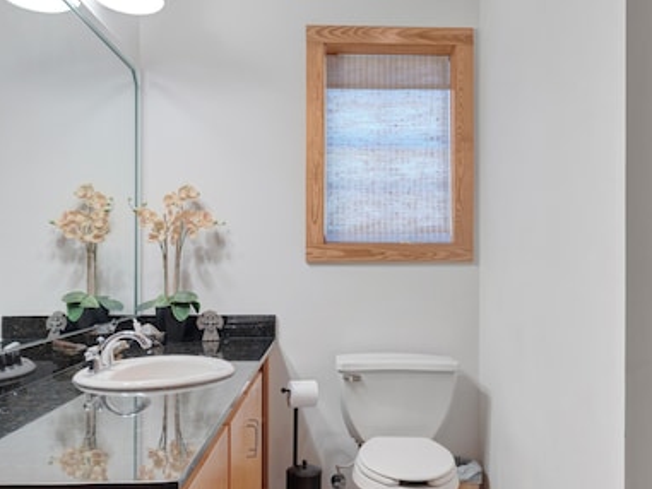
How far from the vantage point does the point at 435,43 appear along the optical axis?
265 centimetres

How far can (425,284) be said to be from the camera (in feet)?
8.51

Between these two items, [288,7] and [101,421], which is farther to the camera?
[288,7]

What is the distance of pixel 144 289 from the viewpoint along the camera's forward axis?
2.64m

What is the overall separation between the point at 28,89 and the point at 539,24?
164 cm

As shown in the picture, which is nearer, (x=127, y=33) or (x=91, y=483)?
(x=91, y=483)

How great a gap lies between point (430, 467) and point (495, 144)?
1388 millimetres

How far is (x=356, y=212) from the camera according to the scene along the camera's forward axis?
8.81 feet

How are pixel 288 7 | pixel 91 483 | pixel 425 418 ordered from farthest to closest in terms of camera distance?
pixel 288 7 > pixel 425 418 > pixel 91 483

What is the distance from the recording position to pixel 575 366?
4.91ft

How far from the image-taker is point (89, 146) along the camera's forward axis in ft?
7.06

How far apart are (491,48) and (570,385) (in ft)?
5.24

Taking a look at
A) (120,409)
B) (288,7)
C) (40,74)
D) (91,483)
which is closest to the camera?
(91,483)

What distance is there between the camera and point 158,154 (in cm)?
268

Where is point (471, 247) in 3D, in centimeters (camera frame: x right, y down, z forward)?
(71, 2, 258)

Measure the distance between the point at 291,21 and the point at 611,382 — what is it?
2.17 metres

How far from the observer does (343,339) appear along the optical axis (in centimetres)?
258

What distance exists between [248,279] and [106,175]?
75 centimetres

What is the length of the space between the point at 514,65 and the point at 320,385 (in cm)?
163

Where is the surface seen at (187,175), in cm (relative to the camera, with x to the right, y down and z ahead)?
(-65, -32, 267)

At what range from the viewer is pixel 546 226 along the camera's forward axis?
1.76 metres

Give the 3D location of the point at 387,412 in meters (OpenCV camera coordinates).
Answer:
(0.27, 0.73, 2.28)
